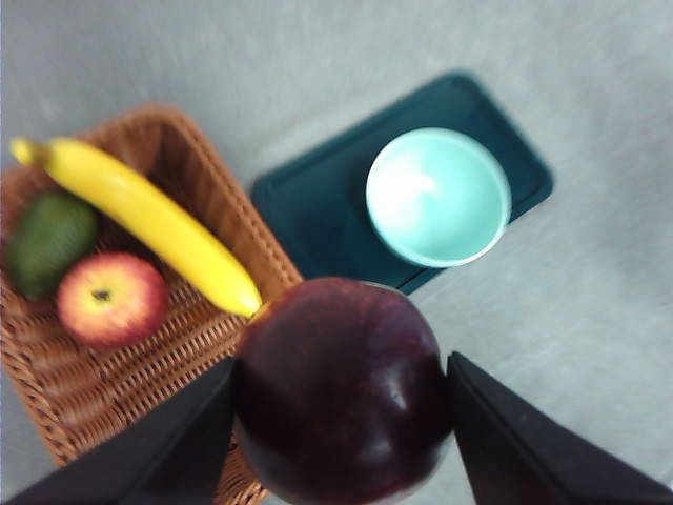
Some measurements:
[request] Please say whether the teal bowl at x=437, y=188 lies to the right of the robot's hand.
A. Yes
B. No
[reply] A. Yes
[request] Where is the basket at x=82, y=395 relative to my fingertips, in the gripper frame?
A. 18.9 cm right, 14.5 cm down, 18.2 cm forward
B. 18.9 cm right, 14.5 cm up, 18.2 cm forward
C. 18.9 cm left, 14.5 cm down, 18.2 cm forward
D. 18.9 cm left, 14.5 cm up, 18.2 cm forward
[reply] C. 18.9 cm left, 14.5 cm down, 18.2 cm forward
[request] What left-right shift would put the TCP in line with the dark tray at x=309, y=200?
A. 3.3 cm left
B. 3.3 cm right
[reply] A. 3.3 cm left
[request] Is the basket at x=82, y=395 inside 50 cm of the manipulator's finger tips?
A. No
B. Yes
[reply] B. Yes
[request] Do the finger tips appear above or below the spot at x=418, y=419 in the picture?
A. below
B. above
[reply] B. above
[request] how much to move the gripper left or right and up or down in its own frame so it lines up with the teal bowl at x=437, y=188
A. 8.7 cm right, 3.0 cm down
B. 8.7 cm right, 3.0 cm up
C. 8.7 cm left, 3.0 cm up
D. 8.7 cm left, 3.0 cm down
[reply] A. 8.7 cm right, 3.0 cm down
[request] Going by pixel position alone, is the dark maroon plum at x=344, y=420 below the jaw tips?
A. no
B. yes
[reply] B. yes
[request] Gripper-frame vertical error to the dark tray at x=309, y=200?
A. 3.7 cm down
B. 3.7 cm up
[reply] A. 3.7 cm down
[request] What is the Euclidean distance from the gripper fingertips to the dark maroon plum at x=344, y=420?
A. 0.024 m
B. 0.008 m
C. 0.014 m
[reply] A. 0.024 m
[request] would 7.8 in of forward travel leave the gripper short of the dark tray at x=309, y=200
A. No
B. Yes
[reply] B. Yes
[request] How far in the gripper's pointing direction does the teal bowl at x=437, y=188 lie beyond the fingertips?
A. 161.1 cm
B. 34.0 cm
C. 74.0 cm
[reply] B. 34.0 cm
